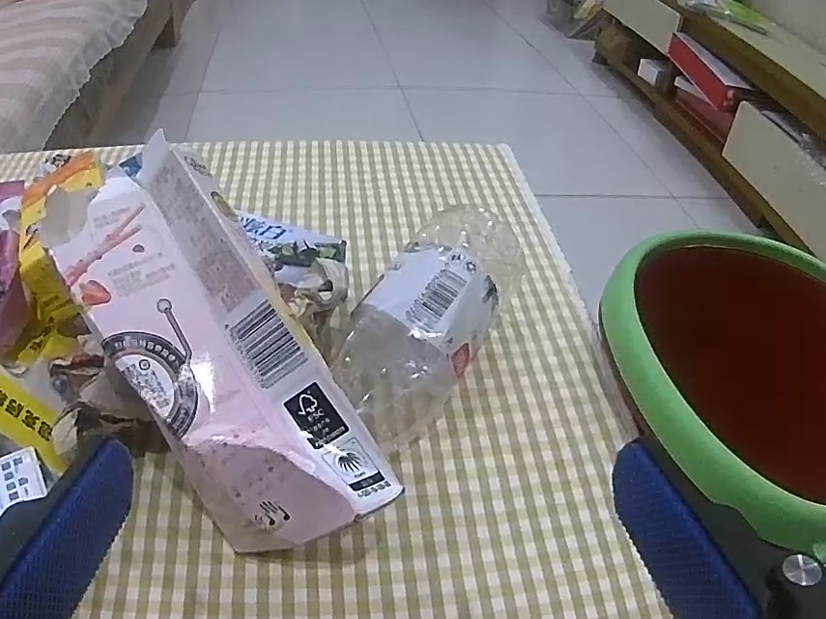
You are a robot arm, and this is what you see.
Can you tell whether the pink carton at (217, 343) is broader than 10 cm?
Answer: Nope.
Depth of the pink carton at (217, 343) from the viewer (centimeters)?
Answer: 21.2
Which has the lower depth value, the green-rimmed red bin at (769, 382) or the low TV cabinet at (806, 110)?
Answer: green-rimmed red bin
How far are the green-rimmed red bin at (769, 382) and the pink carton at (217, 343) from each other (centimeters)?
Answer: 43.5
